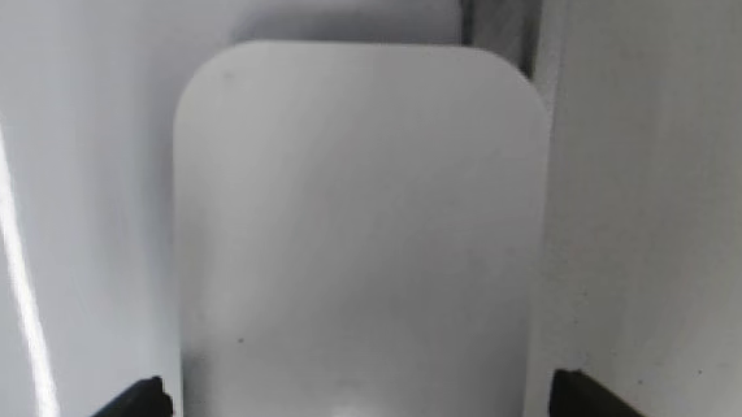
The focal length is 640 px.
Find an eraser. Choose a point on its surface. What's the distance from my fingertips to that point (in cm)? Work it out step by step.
Where the fingertips would meet: pixel (356, 416), depth ≈ 12.1 cm
Eraser: pixel (354, 333), depth ≈ 10.9 cm
Forward = object depth - fingertip depth = 10.9 - 12.1 = -1.2 cm
Right of the fingertips ≈ 0.0 cm
Down from the fingertips ≈ -1.7 cm
Total distance = √(forward² + right² + down²) = √((-1.2)² + 0.0² + (-1.7)²) = 2.1 cm
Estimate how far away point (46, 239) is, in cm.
14.8
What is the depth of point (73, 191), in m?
0.144
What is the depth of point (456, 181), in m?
0.105
